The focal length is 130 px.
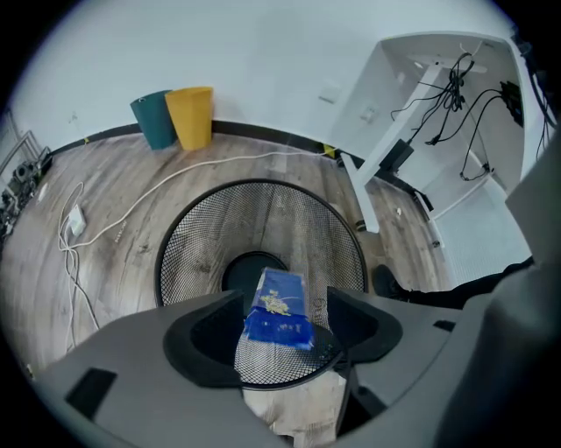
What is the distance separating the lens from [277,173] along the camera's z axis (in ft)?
2.104

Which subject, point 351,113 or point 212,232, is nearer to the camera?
point 212,232

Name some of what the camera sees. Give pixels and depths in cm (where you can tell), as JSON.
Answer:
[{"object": "flat blue packet", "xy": [278, 305], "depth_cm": 12.2}, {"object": "yellow bin", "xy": [194, 115], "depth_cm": 43.9}, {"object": "mesh wall", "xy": [197, 255]}]

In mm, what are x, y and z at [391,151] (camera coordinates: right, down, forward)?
(300, -209, 294)

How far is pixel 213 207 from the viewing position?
18.07 inches

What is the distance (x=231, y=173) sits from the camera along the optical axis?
56.7 centimetres

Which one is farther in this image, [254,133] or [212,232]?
[254,133]

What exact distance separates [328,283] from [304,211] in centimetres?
30.1

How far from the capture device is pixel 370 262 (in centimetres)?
52.6

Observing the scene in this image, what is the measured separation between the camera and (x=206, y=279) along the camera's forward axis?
33.8 cm

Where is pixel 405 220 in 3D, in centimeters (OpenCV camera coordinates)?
(87.4, -3.3, 78.8)

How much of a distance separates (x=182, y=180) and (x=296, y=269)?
599 millimetres

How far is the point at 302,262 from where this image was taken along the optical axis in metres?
0.445

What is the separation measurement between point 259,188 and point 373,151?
584 millimetres

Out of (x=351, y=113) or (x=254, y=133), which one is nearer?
(x=351, y=113)

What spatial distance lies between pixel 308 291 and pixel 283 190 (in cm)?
42.8

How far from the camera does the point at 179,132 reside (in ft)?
1.619

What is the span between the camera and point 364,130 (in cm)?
66.2
